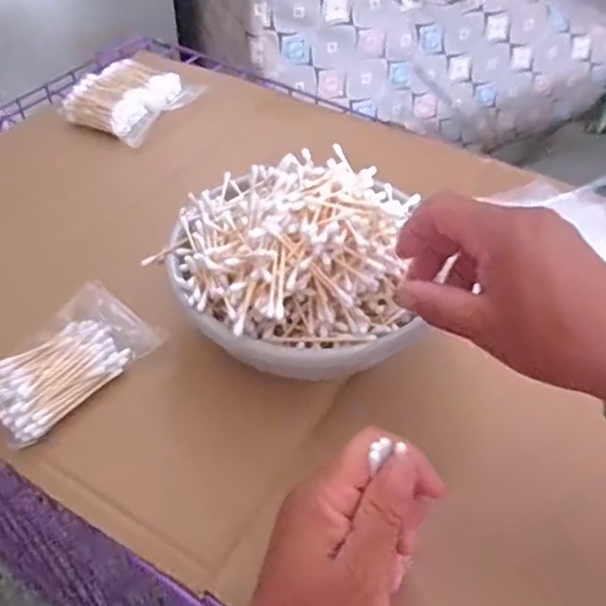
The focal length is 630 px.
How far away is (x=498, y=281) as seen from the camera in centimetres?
29.9

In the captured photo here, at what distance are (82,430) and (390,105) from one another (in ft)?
2.250

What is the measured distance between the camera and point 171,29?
1019mm

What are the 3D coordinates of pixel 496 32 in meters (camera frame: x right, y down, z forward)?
(0.276, -0.386, 0.893)

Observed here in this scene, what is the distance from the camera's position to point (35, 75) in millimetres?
1001

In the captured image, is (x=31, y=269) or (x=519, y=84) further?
(x=519, y=84)

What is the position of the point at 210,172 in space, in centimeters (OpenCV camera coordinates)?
(-9.1, -12.9, 61.6)

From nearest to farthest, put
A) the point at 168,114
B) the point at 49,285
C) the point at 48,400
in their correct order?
the point at 48,400
the point at 49,285
the point at 168,114

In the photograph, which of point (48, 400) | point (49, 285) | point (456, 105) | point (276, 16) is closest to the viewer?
point (48, 400)

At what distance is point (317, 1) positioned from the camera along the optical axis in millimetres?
775

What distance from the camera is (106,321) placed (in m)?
0.440

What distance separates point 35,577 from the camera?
2.865 feet

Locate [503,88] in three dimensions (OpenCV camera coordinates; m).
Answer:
(0.308, -0.331, 0.968)

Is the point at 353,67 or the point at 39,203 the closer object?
the point at 39,203

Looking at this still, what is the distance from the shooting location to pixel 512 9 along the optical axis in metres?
0.877

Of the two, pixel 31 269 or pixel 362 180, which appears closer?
pixel 362 180

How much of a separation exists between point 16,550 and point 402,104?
844 mm

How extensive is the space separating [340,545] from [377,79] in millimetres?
734

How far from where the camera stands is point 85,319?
0.443 metres

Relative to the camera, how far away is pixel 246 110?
0.656 metres

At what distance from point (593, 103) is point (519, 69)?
181 millimetres

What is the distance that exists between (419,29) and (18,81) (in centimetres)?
63.4

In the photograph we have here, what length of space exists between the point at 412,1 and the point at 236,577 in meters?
0.743
